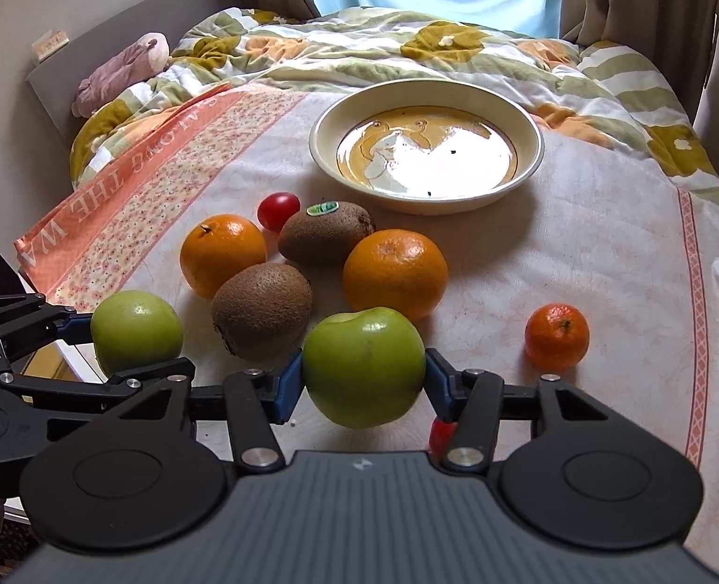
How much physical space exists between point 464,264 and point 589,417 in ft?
0.547

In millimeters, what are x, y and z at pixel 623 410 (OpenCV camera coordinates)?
(157, 74, 156)

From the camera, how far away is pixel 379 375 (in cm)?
11.5

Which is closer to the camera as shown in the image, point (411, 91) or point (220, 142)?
point (411, 91)

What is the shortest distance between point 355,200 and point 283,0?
1.625m

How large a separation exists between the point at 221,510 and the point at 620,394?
21.7 cm

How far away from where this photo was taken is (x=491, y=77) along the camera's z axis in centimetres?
66.2

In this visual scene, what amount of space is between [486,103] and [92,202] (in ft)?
1.481

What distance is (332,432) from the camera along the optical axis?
0.591 feet

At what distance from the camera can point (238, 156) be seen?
0.339m

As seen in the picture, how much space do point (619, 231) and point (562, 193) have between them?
0.198 feet

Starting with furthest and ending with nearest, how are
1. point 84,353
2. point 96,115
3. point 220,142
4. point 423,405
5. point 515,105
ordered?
point 96,115
point 220,142
point 515,105
point 84,353
point 423,405

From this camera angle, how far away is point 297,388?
0.119 meters

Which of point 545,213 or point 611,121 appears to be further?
point 611,121

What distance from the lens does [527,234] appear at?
234 millimetres

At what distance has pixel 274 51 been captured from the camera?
92.5cm

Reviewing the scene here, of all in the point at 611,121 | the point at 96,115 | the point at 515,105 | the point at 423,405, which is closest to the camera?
the point at 423,405

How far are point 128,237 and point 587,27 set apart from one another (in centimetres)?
134.3

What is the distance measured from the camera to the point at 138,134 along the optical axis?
0.737m

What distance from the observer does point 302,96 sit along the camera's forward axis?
396 millimetres

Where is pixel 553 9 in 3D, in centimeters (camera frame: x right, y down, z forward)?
(76.6, -109.5, 85.8)

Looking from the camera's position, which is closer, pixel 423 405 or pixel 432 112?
pixel 423 405

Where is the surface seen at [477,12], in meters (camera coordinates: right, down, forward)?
(0.493, -1.153, 1.041)
